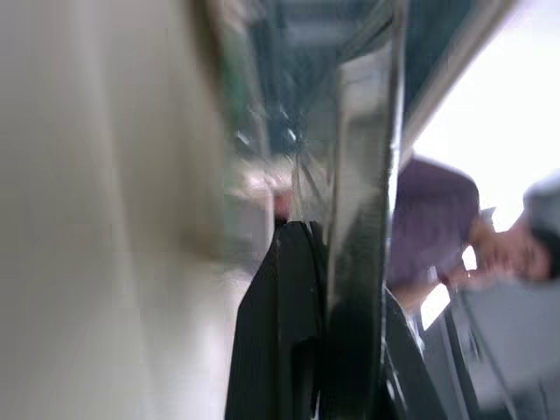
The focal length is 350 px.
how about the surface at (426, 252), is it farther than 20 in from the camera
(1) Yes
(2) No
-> 1
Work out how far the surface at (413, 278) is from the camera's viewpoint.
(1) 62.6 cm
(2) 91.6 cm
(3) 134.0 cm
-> 2
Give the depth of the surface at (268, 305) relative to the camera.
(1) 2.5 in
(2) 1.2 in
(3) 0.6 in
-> 1
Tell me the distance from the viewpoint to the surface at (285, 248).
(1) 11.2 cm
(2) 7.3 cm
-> 2
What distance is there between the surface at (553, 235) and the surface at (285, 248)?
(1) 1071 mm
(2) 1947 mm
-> 1
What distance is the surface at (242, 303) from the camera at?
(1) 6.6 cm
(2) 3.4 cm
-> 1
